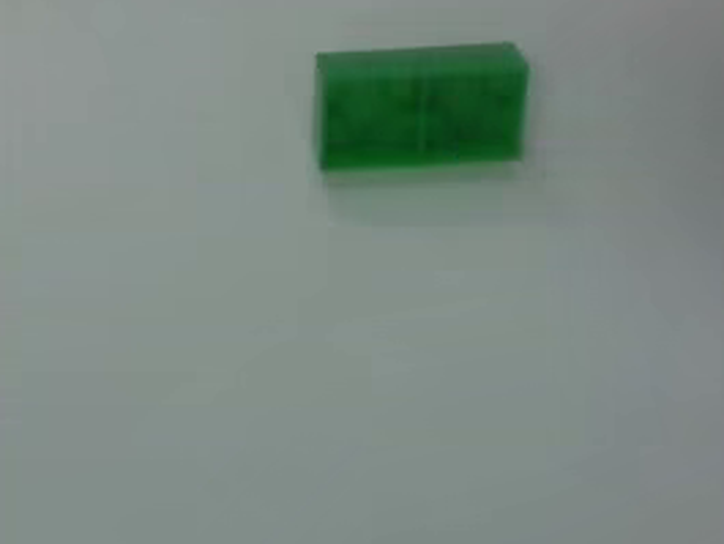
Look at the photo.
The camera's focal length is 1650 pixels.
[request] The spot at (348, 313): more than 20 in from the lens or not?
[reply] No.
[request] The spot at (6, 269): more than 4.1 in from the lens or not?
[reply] Yes.
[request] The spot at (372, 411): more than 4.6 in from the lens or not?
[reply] Yes.
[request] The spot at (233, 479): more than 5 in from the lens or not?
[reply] Yes.
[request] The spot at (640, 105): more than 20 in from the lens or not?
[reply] No.
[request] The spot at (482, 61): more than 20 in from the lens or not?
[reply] No.
